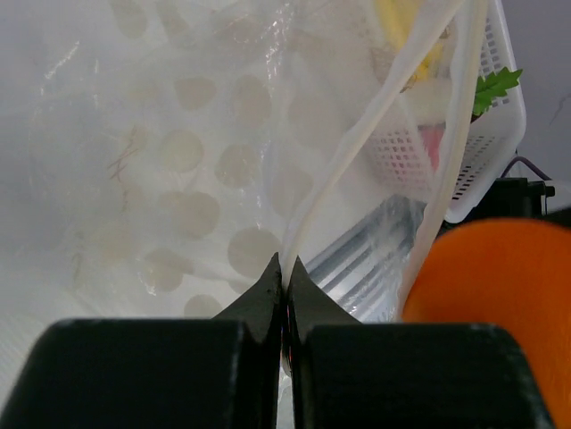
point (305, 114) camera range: 0.539 metres
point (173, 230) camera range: 0.305 metres
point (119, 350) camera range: 0.033 metres
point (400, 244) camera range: 0.495 metres
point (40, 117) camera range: 0.247 metres
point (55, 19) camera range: 0.253 metres
